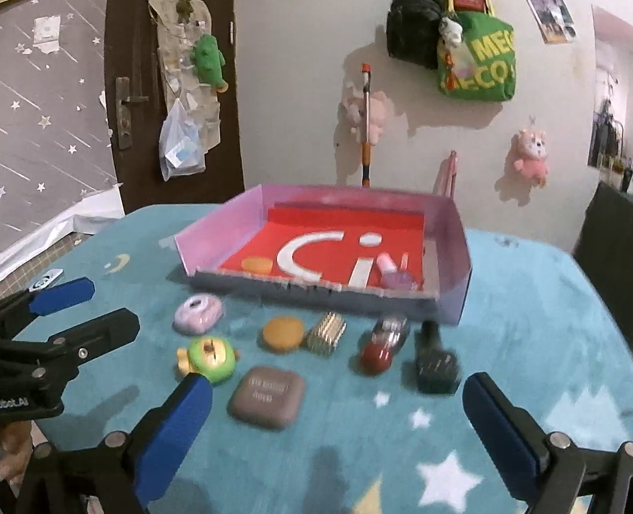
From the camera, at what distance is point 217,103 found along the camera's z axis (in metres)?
1.22

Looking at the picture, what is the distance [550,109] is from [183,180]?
1618 mm

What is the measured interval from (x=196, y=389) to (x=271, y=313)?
214 millimetres

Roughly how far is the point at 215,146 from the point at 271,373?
53.15 inches

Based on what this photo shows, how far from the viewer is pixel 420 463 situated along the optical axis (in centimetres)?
15.5

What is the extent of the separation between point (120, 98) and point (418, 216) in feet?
3.28

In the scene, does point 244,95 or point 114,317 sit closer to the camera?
point 114,317

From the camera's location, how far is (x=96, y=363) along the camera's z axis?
24.4 centimetres

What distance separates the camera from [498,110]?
1045 millimetres

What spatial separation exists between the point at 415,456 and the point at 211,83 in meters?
1.40

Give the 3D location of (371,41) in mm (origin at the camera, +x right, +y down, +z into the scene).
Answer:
(220, -959, 1087)

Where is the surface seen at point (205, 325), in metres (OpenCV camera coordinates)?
(-0.108, 0.064, 0.276)

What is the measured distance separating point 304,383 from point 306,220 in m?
0.32

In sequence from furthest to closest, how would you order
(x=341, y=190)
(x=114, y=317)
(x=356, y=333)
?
(x=341, y=190) > (x=356, y=333) > (x=114, y=317)

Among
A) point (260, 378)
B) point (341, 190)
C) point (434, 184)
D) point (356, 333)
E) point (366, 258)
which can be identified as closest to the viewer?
point (260, 378)

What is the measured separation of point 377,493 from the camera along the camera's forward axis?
5.57 inches

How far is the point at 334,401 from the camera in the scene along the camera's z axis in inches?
8.24

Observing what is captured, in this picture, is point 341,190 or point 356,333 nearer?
point 356,333

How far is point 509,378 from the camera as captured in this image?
0.20 metres

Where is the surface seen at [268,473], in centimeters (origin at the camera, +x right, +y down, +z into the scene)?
(-3.4, 13.7, 15.8)

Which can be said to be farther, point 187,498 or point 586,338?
point 586,338

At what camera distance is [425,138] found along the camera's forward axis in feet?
4.03

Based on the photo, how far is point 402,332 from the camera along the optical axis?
0.791 feet
